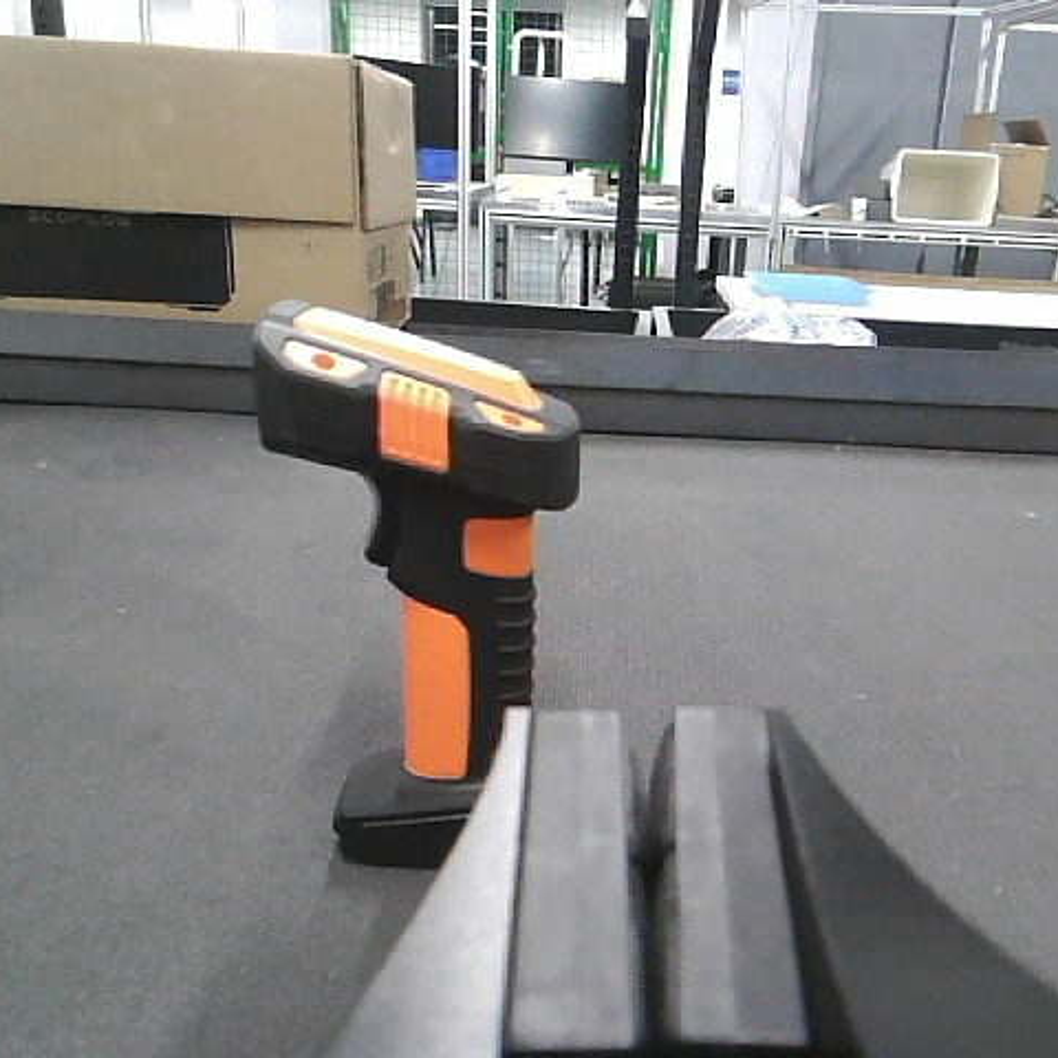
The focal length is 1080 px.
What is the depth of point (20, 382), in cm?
93.1
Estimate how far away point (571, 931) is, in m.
0.082
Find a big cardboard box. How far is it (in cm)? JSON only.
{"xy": [236, 177], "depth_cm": 88.4}
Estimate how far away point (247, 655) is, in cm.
52.5
